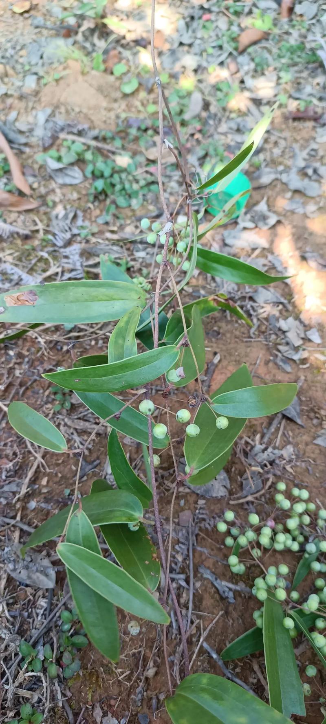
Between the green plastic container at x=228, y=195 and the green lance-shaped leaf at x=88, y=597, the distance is 484 mm.
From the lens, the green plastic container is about 617 mm away.
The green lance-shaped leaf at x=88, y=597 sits 322 mm from the camera.
